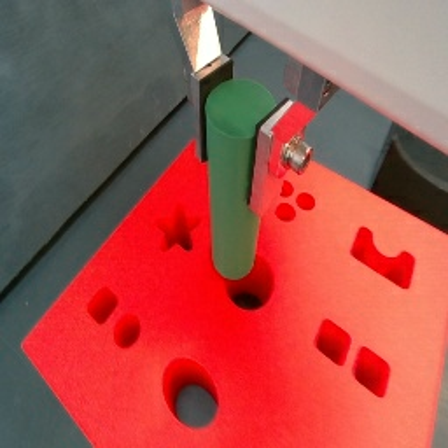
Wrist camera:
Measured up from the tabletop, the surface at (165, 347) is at 0.051 meters.
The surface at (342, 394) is 0.052 meters above the tabletop.
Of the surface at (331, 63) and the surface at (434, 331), the surface at (331, 63) is higher.
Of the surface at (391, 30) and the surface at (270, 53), the surface at (270, 53) is lower.
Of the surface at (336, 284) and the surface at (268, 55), the surface at (336, 284) is higher.
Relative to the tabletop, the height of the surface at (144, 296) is 0.050 meters.
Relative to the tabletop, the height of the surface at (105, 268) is 0.050 meters.
